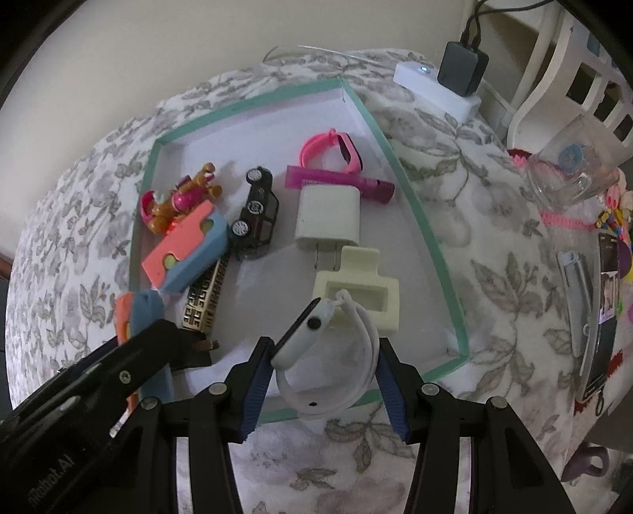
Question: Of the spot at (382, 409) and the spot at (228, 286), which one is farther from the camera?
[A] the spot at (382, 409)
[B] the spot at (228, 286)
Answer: B

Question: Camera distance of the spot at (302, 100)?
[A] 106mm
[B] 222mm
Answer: B

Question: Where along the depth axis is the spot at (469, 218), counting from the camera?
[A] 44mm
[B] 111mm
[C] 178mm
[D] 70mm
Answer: C

